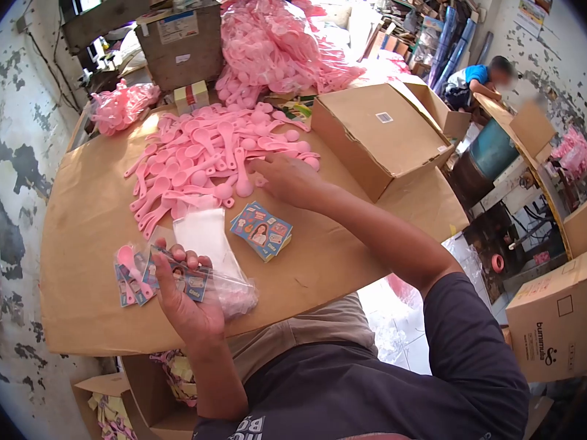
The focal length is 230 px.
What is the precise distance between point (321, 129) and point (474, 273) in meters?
1.69

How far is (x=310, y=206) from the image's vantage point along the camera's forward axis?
0.37 metres

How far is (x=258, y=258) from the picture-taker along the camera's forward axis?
0.40 meters

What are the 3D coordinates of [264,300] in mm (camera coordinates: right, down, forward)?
(-48, 136, 362)

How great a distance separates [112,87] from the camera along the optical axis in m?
0.49

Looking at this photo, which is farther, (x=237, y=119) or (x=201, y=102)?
(x=201, y=102)

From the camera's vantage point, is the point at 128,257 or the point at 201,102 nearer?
the point at 128,257

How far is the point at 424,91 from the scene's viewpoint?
1.58 meters

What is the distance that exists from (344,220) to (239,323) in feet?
0.80

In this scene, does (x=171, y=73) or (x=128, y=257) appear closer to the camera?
(x=128, y=257)

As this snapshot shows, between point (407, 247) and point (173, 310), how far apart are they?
0.34m

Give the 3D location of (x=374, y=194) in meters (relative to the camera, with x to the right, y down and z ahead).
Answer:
(0.166, -0.051, 0.439)

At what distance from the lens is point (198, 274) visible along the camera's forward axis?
286 mm

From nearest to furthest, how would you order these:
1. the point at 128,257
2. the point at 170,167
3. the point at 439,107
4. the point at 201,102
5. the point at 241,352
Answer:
the point at 128,257 → the point at 170,167 → the point at 241,352 → the point at 201,102 → the point at 439,107

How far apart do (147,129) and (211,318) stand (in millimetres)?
567

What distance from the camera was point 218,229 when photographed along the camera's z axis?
0.38m

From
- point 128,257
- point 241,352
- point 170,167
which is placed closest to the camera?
point 128,257

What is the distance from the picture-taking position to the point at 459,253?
1.35 m

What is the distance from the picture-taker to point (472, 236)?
4.799ft

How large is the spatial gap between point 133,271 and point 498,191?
2175mm

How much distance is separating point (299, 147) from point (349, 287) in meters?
0.32

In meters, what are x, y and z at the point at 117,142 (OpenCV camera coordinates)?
(-0.524, -0.227, 0.489)

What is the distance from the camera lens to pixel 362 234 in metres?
0.35
